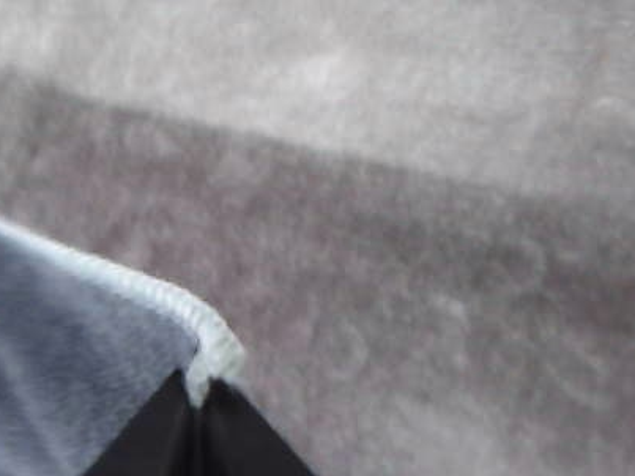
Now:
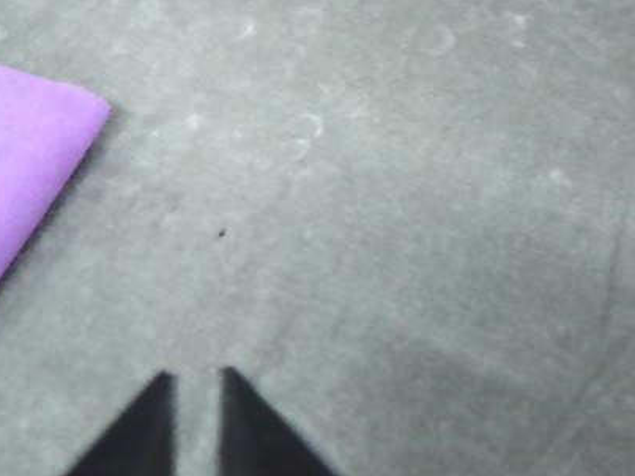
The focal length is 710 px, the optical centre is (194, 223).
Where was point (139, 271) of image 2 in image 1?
out of view
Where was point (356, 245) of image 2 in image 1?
out of view
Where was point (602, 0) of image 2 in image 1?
[592, 263]
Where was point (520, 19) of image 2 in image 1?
[458, 307]
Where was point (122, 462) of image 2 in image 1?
on the gripper
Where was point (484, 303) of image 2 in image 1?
out of view
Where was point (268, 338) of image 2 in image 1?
out of view
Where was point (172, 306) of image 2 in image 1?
out of view
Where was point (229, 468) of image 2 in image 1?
on the gripper
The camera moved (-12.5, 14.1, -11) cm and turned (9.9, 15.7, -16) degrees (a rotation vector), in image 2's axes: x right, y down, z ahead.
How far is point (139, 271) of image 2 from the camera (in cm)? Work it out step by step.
In image 1: out of view, so can't triangulate
Estimated depth ≈ 27.5 cm
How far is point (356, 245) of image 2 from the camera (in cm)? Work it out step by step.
In image 1: out of view, so can't triangulate
Estimated depth ≈ 25.7 cm
